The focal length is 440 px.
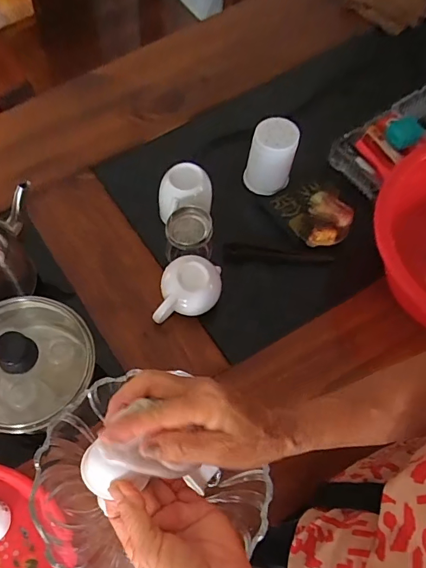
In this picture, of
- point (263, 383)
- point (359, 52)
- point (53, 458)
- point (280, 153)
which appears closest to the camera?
point (53, 458)

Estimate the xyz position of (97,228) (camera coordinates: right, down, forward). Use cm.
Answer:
(-17.4, -7.1, 66.0)

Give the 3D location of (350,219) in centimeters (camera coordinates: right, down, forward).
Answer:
(18.6, -7.5, 69.0)

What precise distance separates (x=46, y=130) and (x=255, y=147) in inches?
12.89

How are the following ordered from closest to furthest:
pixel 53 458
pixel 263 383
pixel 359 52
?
pixel 53 458 < pixel 263 383 < pixel 359 52

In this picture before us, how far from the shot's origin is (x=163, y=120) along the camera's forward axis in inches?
31.71

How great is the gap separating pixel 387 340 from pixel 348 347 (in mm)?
55

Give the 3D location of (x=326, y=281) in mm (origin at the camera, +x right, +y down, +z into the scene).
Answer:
(154, 9, 667)

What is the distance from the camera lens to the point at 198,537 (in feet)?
0.886

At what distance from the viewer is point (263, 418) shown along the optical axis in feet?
0.996

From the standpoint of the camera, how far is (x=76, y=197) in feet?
2.289

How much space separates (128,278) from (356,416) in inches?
15.15

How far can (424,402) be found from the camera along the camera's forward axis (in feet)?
1.179

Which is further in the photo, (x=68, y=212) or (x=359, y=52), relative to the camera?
(x=359, y=52)

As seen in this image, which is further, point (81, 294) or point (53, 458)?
point (81, 294)

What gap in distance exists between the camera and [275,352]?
592 millimetres

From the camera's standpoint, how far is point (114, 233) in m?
0.655

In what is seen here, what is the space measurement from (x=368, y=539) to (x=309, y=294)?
0.377m

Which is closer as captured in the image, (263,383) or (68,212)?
(263,383)

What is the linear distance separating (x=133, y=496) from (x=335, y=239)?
1.646ft

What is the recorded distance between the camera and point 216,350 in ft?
1.876

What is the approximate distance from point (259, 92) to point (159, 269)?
36.5 centimetres

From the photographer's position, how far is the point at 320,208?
0.682 m
